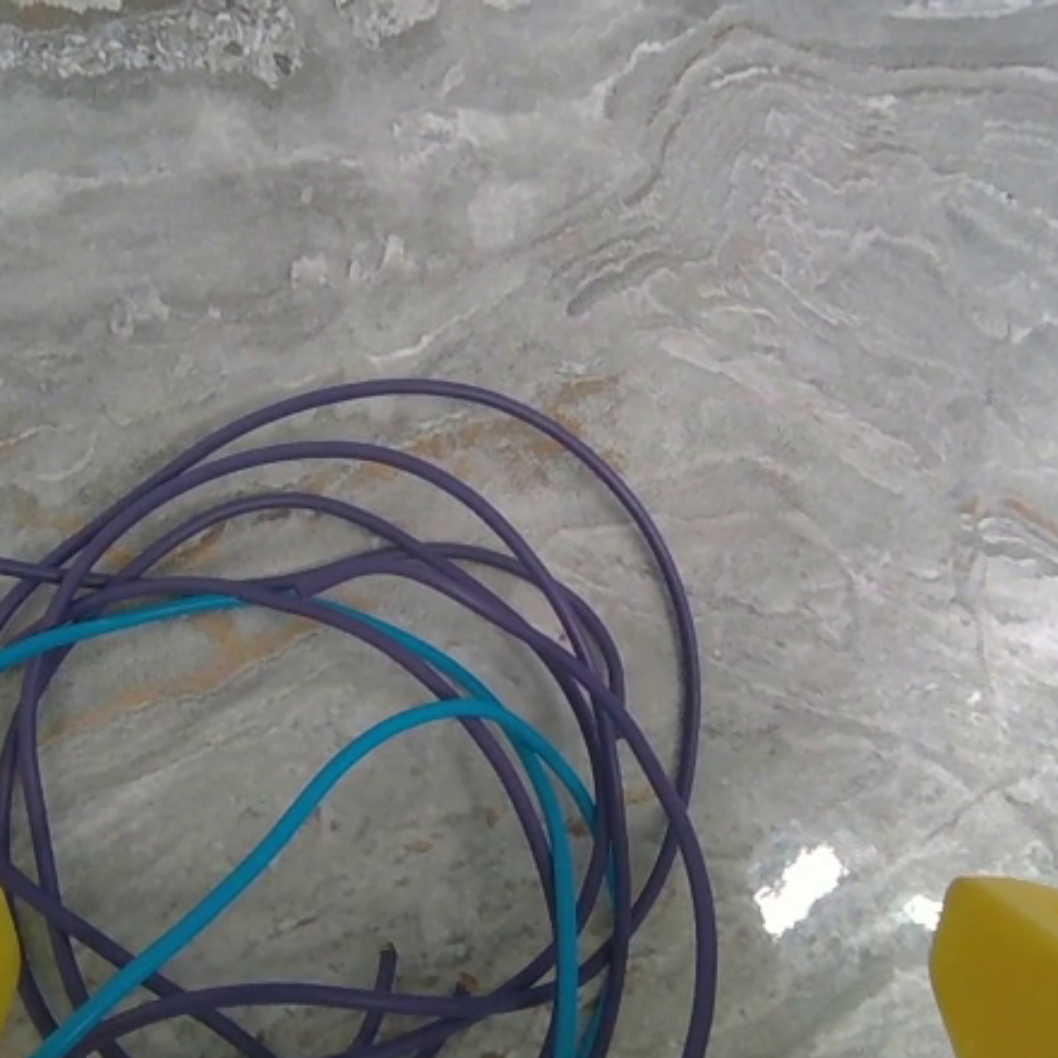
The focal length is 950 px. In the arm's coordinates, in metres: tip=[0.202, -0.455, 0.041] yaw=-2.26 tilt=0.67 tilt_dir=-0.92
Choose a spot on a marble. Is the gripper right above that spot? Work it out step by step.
Marble: pixel (855, 265)
Where the gripper would land: (439, 903)
Gap right in the picture: about 0.061 m
Gap up in the picture: about 0.088 m
Picture right, in the arm's axes = (cos(yaw), sin(yaw)) = (cos(-2.26), sin(-2.26)) = (-0.636, -0.772)
Picture up, in the arm's axes = (-sin(yaw), cos(yaw)) = (0.772, -0.636)
Move = gap right * picture right + gap up * picture up = 0.061 * (-0.636, -0.772) + 0.088 * (0.772, -0.636) = (0.029, -0.103) m
Target = tip + move = (0.202, -0.455) + (0.029, -0.103) = (0.231, -0.558) m
Length of the move = sqrt(0.029^2 + (-0.103)^2) = 0.107 m
Lined up (within 0.02 m)? 0.107 >= 0.02, so no
